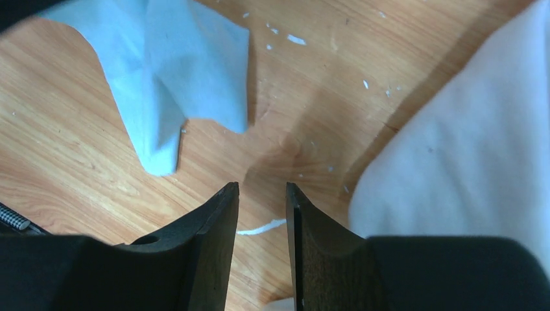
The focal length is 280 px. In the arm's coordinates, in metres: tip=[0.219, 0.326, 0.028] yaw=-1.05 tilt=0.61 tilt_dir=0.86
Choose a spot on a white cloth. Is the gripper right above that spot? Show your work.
White cloth: pixel (170, 48)
Going straight down, the gripper lands at: (265, 183)
Error right in the image ≈ -0.039 m
Error up in the image ≈ 0.071 m
Image right, in the arm's axes = (cos(yaw), sin(yaw)) = (cos(-1.05), sin(-1.05)) = (0.498, -0.867)
Image up, in the arm's axes = (-sin(yaw), cos(yaw)) = (0.867, 0.498)
Move = error right × image right + error up × image up = -0.039 × (0.498, -0.867) + 0.071 × (0.867, 0.498) = (0.042, 0.069) m
Target = tip + move = (0.219, 0.326) + (0.042, 0.069) = (0.261, 0.395) m
Distance to move = √(0.042² + 0.069²) = 0.081 m
Lined up (within 0.02 m)? 0.081 ≥ 0.02, so no
